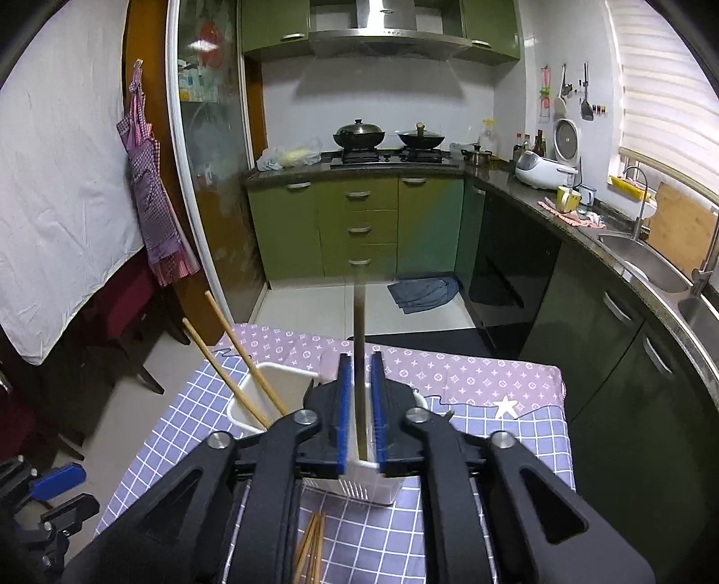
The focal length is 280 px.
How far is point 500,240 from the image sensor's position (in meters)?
1.13

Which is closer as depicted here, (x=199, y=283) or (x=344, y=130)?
(x=199, y=283)

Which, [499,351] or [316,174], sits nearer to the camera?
[499,351]

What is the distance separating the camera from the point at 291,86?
1.50m

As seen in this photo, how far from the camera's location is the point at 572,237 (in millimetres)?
627

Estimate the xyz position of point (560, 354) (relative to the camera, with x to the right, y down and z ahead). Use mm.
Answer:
(677, 192, 725)

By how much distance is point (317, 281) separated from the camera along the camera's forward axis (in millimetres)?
1853

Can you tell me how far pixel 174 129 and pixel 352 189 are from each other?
1001 mm

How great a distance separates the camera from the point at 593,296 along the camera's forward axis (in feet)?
1.85

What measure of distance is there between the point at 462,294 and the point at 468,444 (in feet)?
5.84

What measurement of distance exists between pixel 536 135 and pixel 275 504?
76.59 inches

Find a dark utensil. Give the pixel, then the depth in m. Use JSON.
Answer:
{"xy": [359, 341], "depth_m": 0.118}

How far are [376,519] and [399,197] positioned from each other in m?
1.52

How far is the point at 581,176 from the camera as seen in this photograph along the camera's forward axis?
0.97 m

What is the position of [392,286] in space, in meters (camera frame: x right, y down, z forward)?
(0.238, -0.071, 1.845)

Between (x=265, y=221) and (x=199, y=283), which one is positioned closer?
(x=199, y=283)

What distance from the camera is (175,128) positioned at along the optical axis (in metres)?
0.72

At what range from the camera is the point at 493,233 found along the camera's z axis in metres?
1.18
